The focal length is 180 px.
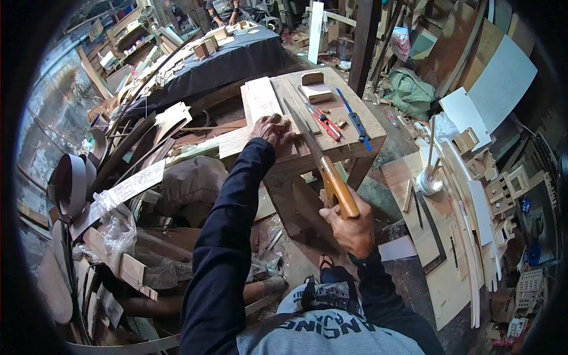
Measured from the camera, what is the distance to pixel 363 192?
4.622 feet

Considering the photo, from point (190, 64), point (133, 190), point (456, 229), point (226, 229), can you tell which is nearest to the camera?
point (226, 229)

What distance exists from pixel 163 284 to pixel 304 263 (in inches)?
37.83

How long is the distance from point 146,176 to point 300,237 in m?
1.074

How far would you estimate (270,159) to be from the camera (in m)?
0.414

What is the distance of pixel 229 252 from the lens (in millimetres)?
267

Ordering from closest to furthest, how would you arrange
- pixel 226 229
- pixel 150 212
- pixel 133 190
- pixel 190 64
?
pixel 226 229, pixel 133 190, pixel 150 212, pixel 190 64

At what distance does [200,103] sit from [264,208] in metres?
1.372

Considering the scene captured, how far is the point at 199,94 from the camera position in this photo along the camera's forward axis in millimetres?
1540

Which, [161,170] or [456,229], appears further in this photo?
[161,170]

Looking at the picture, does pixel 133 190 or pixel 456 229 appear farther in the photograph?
pixel 133 190

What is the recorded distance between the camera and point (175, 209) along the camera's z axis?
109.5cm

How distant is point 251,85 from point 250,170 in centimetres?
43.8

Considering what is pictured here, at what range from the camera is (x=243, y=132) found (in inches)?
19.03

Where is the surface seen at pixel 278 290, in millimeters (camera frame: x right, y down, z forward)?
(-106, 740, 1102)

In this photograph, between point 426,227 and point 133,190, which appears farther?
point 133,190

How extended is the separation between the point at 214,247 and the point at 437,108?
2.404m

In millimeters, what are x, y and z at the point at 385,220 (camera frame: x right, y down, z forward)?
(756, 307, 1348)

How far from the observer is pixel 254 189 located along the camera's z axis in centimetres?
36.2

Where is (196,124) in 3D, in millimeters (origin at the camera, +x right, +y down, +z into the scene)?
(-1060, -648, 1694)

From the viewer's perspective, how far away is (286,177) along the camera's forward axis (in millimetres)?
546

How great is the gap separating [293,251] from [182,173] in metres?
0.983

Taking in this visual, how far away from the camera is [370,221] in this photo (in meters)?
0.280
